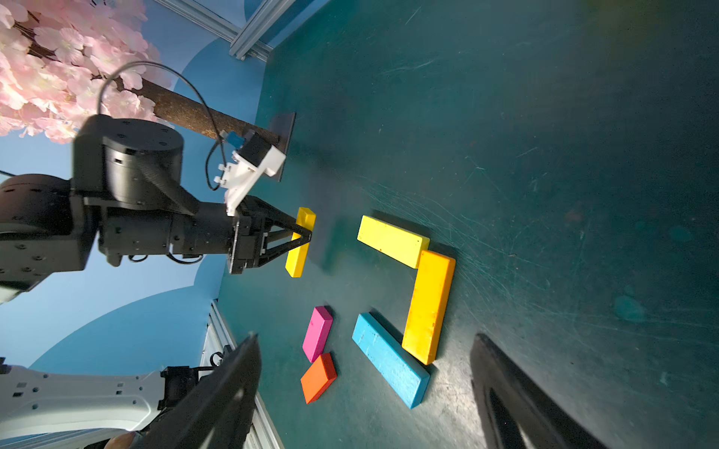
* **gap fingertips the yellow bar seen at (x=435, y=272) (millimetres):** 145
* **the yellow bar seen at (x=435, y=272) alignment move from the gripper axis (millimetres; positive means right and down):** [67, 53]
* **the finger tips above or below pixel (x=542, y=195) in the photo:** below
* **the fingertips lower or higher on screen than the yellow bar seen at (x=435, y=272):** lower
